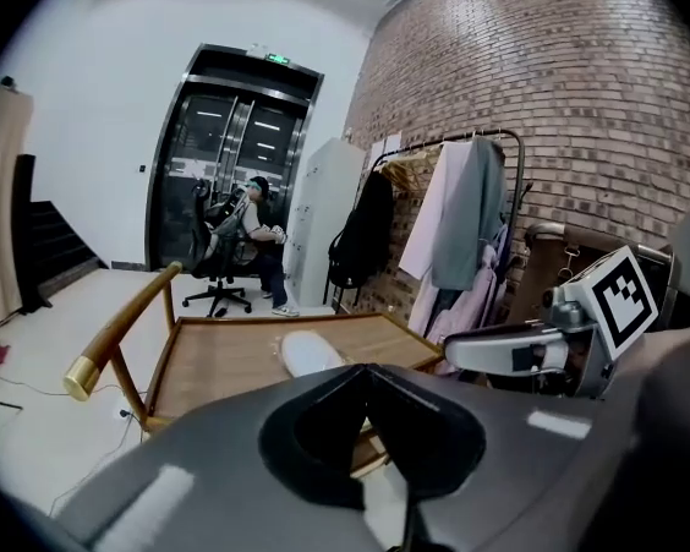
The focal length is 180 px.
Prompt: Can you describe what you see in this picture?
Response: A gripper is in front of a wooden cart with a pale object on it, in a room with a brick wall, a rack of clothes, and a person sitting on an office chair near dark double doors.

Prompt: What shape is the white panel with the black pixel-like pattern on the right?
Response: It is square.

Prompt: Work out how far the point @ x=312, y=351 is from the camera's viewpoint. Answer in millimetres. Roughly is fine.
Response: 358mm

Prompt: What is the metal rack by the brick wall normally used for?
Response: It is used for hanging up clothes.

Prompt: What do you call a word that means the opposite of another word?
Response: An antonym

